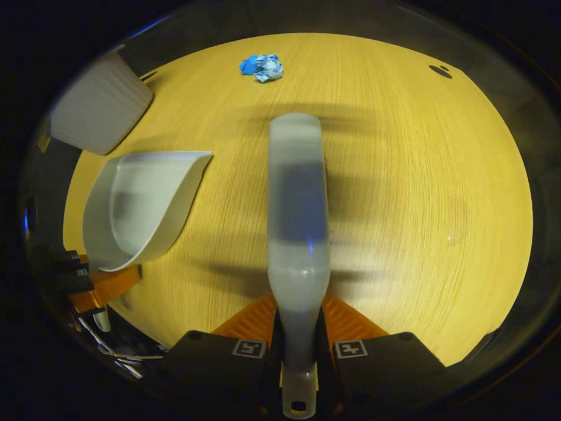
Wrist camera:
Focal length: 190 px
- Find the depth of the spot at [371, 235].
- 135 mm
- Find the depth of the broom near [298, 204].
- 104 mm
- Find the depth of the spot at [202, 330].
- 148 mm
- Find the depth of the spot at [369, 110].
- 155 mm
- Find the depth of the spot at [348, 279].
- 132 mm
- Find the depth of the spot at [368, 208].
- 139 mm
